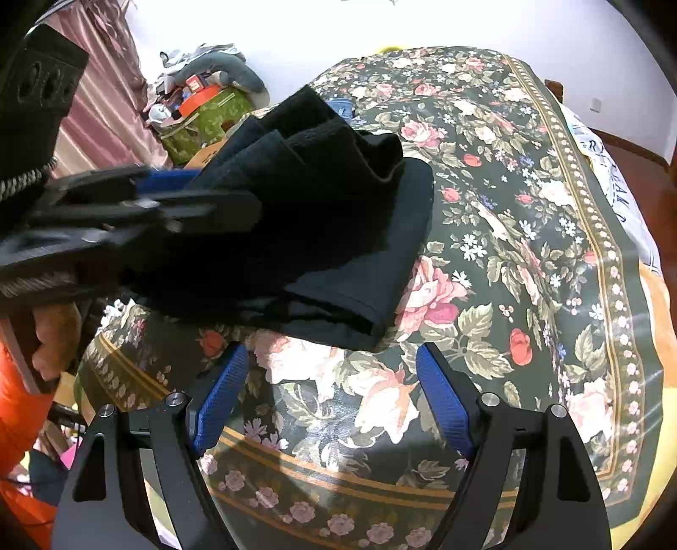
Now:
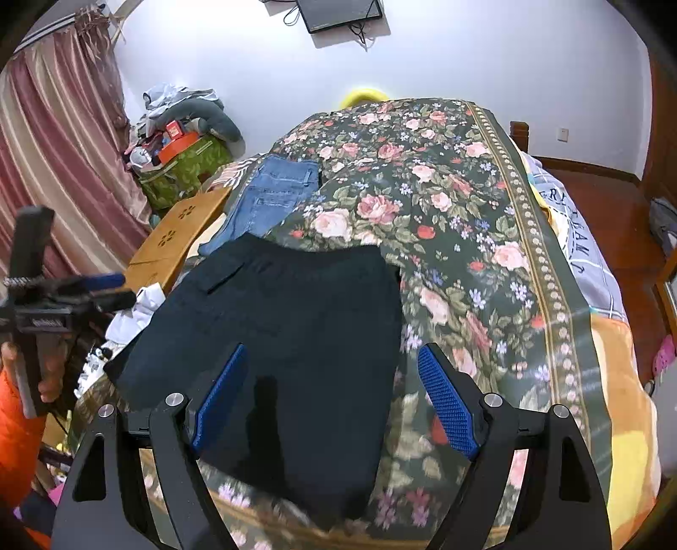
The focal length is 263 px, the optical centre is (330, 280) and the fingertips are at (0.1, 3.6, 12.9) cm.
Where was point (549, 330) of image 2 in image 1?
[601, 267]
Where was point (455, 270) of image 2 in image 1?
[504, 200]
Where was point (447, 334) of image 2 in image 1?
[509, 250]
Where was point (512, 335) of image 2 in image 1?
[565, 268]
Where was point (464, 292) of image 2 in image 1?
[515, 221]
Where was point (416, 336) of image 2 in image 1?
[480, 247]
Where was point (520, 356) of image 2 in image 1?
[574, 290]
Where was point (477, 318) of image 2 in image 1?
[530, 248]
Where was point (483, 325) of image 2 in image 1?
[535, 256]
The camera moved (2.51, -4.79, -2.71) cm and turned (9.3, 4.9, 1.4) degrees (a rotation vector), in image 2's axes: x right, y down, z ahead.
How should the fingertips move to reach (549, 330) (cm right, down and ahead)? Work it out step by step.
In image 1: (601, 267)
Lens distortion: too large to triangulate
Depth ≈ 21.0 cm
Right of the camera ≈ 24.2 cm
Down from the camera ≈ 5.5 cm
Offset = (right, down, depth) - fingertips = (24.2, 5.5, 21.0) - (0.1, 3.6, 12.9) = (24.1, 1.9, 8.1) cm
If I closed now, would that point be between the fingertips? no
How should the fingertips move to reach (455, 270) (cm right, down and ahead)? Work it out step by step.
In image 1: (504, 200)
Lens distortion: too large to triangulate
Depth ≈ 32.3 cm
Right of the camera ≈ 16.8 cm
Down from the camera ≈ -1.3 cm
Offset = (right, down, depth) - fingertips = (16.8, -1.3, 32.3) - (0.1, 3.6, 12.9) = (16.7, -4.9, 19.4) cm
If I closed now, would that point be between the fingertips? no
